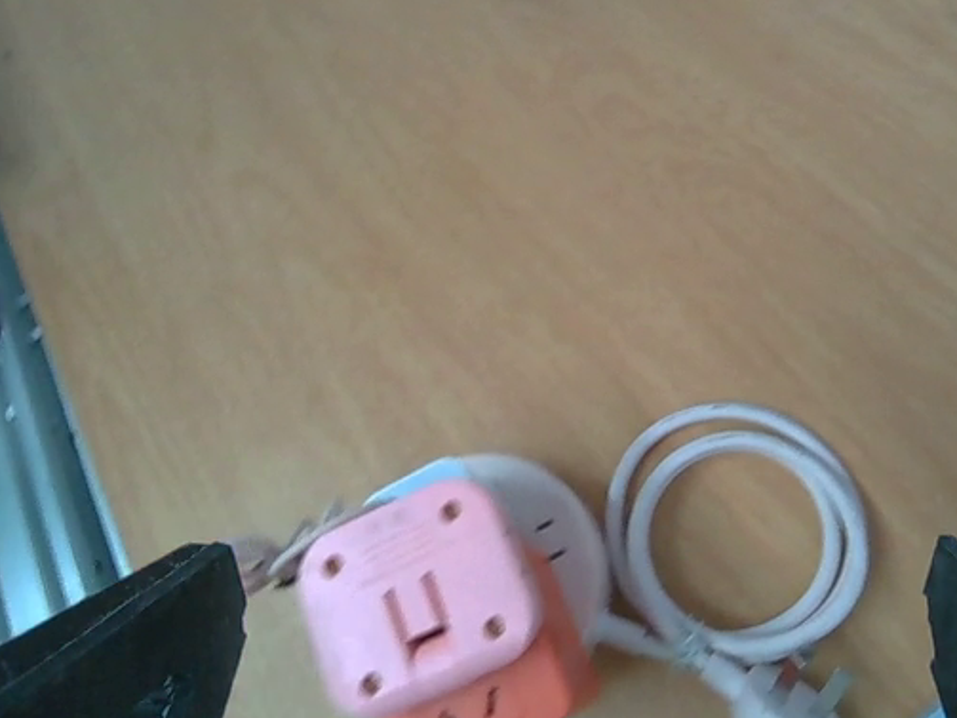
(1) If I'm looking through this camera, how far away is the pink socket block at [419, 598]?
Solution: About 219 mm.
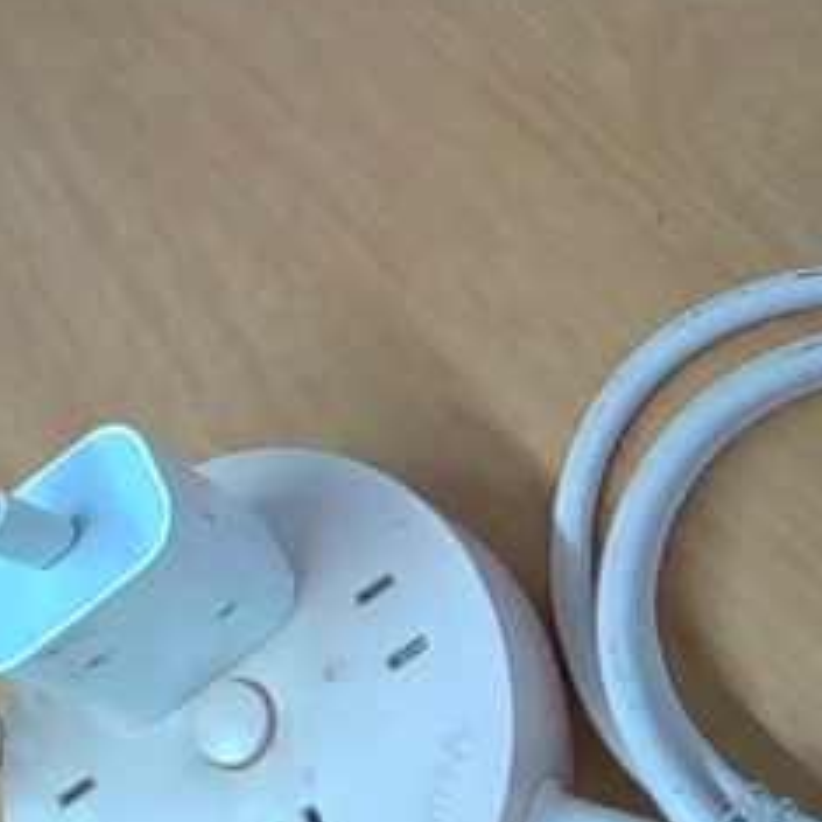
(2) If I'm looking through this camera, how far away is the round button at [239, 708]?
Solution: About 234 mm.
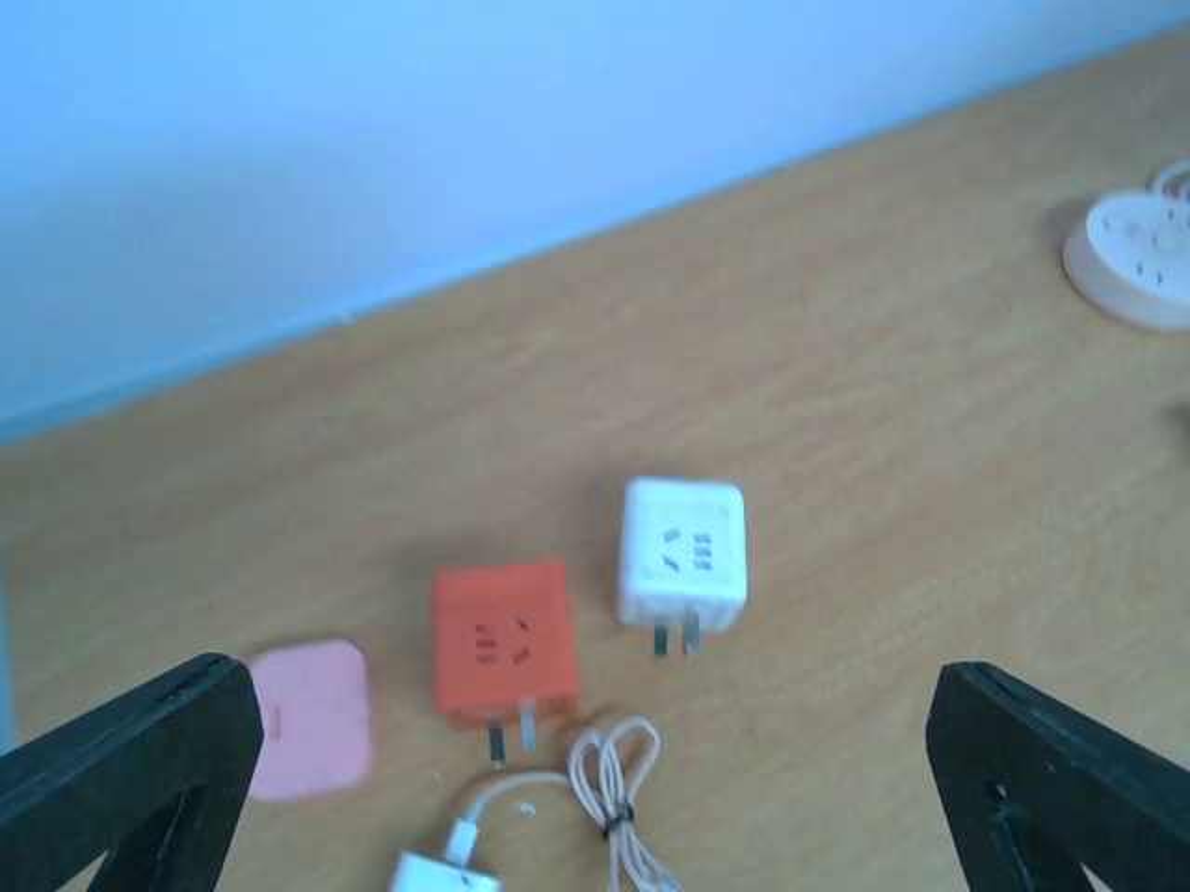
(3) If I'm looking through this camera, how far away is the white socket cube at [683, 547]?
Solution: About 330 mm.
